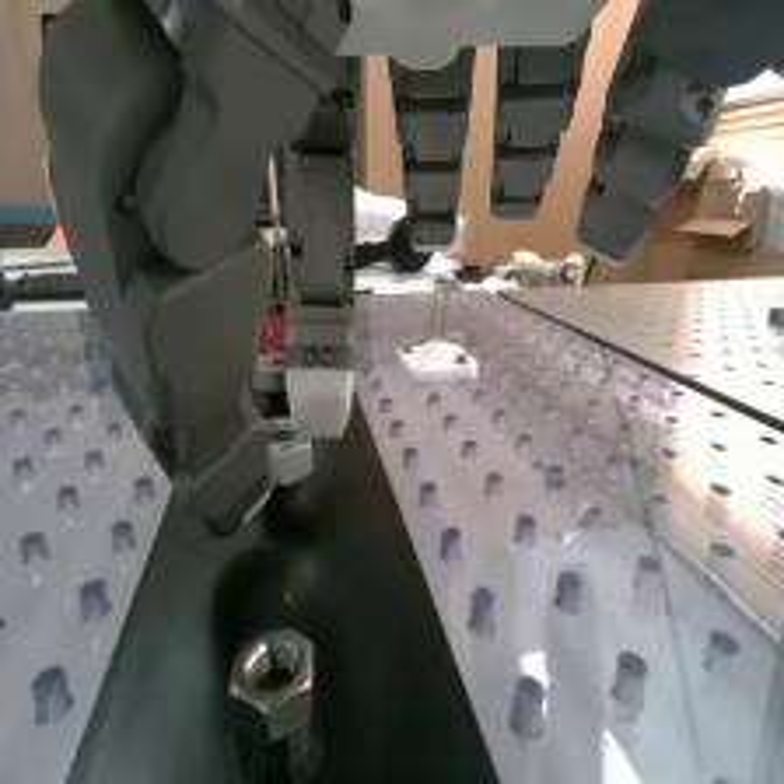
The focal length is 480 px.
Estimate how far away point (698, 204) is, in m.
2.73
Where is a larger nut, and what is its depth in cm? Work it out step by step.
Position in the image: (274, 677)
Opposite edges: (229, 686), (313, 686)
Size in the image = 313 - 229 = 84 px
Physical size ≈ 1.3 cm
Depth = focal length · physical size / size in the image = 480 · 1.3 / 84 = 7.4 cm
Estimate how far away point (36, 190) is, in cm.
228.3
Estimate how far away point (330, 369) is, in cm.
17.1
